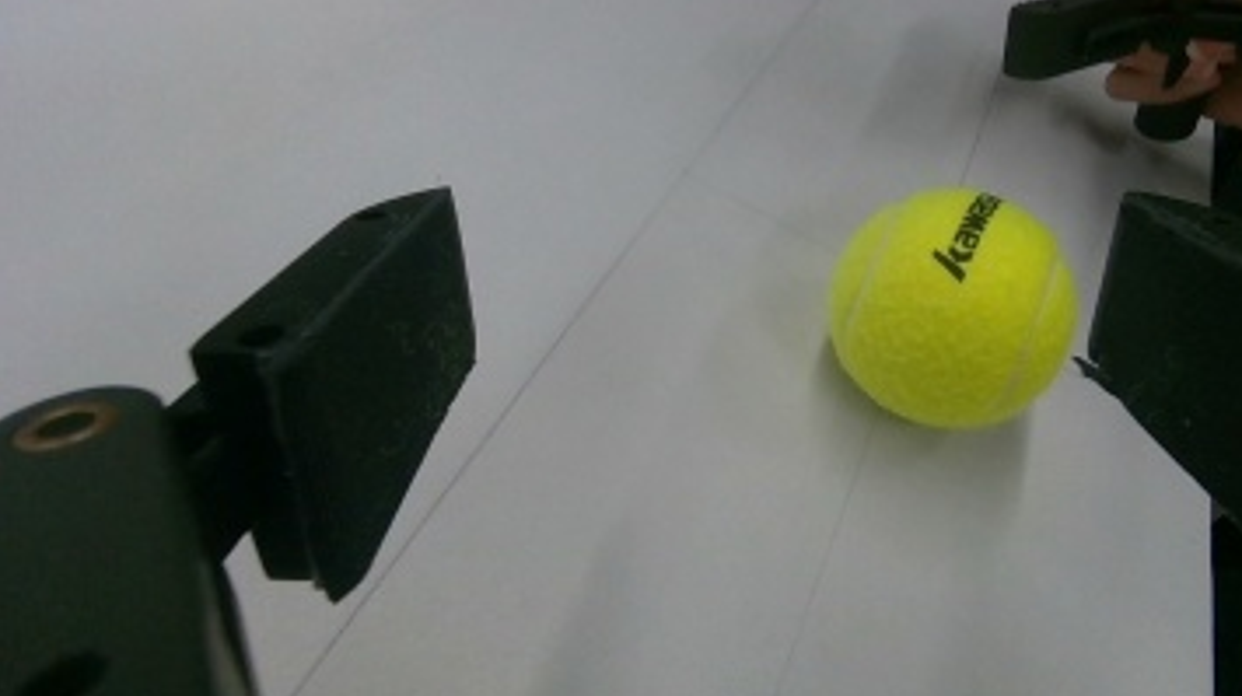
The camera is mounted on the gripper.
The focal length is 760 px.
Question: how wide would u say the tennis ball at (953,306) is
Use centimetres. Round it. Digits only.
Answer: 6

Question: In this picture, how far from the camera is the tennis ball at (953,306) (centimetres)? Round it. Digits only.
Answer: 18

